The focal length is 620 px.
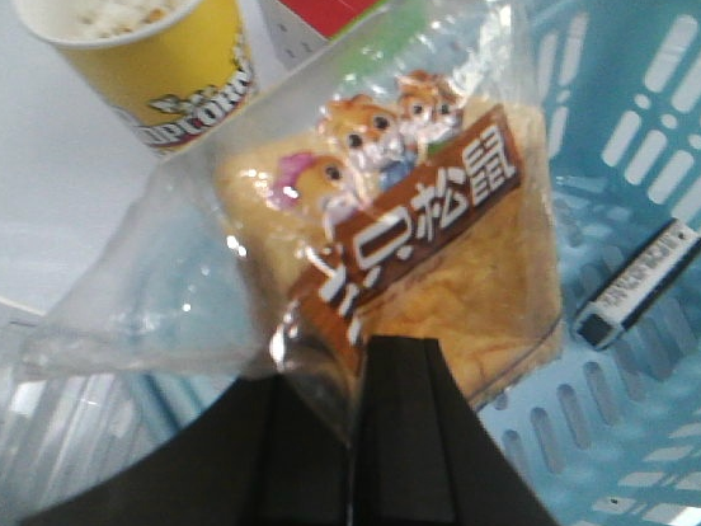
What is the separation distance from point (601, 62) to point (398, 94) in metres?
0.260

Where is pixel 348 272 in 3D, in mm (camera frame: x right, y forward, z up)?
(0, 117, -2)

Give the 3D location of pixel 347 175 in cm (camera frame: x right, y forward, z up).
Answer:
(-0.1, 11.9, 1.7)

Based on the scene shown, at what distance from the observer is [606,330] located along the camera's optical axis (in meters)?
0.351

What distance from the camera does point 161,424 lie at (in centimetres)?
22.5

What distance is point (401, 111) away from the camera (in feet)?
0.425

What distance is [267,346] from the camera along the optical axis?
10.5cm

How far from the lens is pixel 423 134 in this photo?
128mm

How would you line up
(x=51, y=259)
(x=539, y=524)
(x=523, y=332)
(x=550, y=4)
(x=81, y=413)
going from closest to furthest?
(x=539, y=524), (x=523, y=332), (x=550, y=4), (x=81, y=413), (x=51, y=259)

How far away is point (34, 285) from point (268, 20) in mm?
263

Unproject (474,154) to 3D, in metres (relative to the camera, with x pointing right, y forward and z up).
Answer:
(0.027, 0.133, 0.023)

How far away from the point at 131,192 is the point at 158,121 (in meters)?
0.117

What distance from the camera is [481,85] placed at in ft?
0.456

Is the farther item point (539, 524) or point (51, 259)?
point (51, 259)

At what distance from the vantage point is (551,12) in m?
0.293

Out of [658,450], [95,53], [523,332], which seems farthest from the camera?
[658,450]

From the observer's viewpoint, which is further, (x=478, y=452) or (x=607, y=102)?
(x=607, y=102)

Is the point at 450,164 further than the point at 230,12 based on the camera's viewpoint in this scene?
No

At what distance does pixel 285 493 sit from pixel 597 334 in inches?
12.79

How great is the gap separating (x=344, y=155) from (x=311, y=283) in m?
0.027

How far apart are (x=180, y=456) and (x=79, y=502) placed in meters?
0.013

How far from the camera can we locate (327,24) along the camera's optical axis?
1.341 ft

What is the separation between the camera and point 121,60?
327mm
